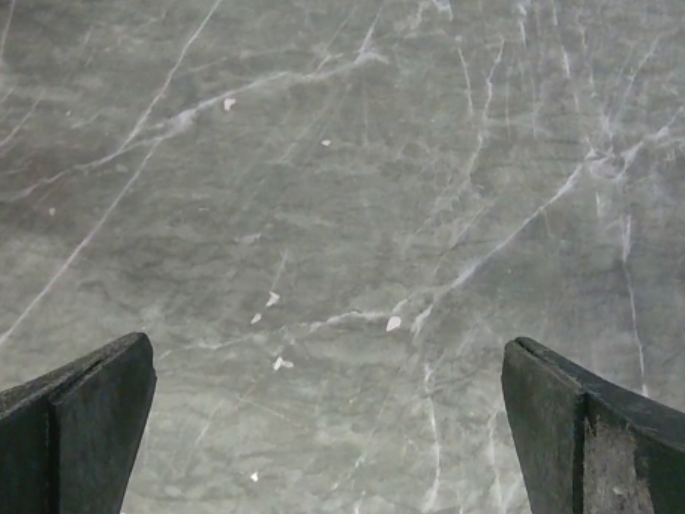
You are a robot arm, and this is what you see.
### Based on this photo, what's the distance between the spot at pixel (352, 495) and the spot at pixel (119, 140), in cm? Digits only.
28.3

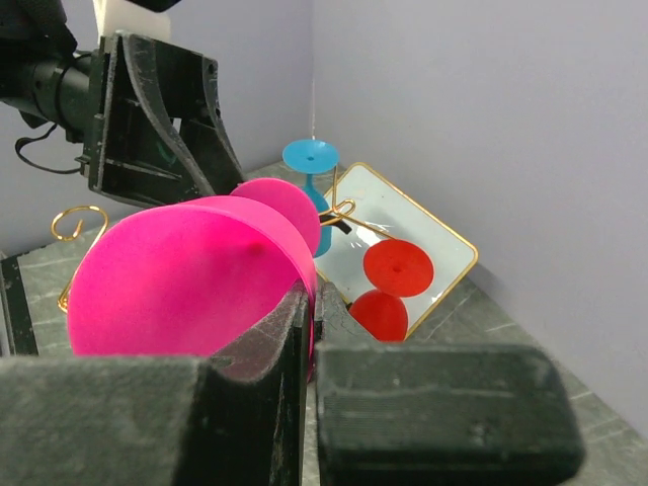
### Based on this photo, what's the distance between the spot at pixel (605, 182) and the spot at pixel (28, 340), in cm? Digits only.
86.8

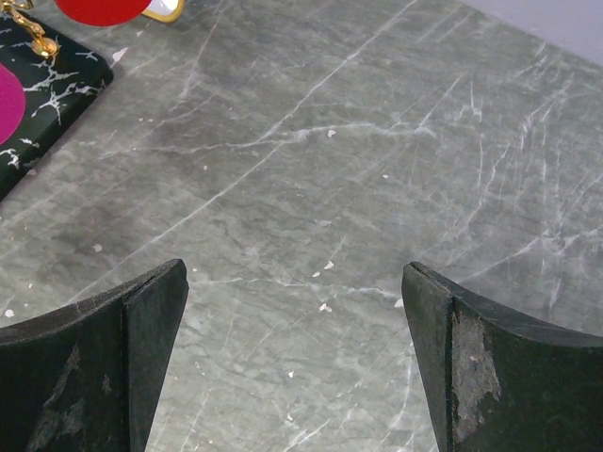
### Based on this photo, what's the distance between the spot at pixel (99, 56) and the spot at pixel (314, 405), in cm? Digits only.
42.2

